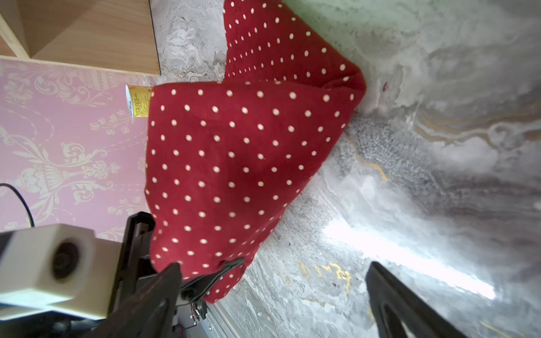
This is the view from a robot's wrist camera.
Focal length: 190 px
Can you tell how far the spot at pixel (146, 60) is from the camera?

44.4 cm

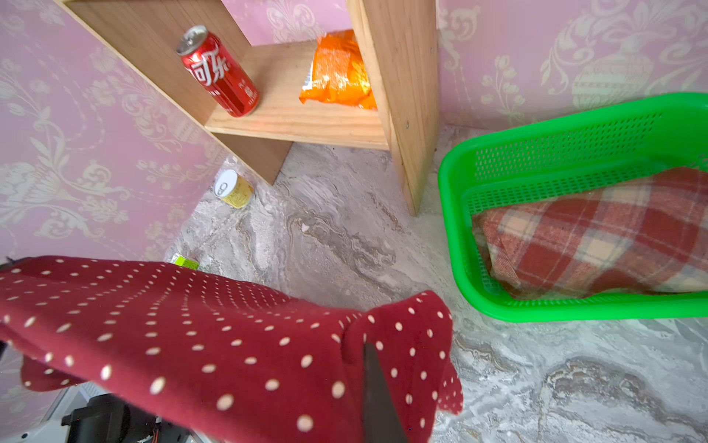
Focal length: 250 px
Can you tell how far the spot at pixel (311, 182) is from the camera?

62.3 cm

